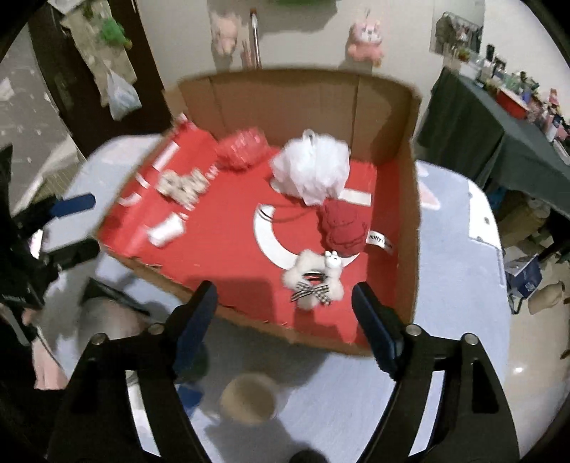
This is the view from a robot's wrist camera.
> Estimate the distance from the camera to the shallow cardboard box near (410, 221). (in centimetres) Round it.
18 centimetres
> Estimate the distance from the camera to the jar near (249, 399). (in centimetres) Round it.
11 centimetres
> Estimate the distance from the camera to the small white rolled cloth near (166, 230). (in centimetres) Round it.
25 centimetres
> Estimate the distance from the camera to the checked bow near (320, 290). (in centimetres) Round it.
20 centimetres
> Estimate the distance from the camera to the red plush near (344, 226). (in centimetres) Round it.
22 centimetres
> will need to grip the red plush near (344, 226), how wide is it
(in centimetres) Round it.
5 centimetres
